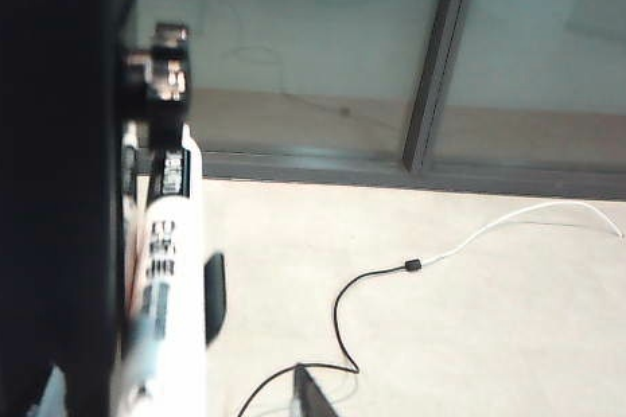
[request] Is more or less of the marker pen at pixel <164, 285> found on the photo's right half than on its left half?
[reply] less
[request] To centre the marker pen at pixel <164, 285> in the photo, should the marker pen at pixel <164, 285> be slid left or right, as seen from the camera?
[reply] right
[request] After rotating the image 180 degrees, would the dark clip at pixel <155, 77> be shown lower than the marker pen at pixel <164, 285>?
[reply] yes
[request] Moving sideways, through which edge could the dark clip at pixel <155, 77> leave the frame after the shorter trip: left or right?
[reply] left
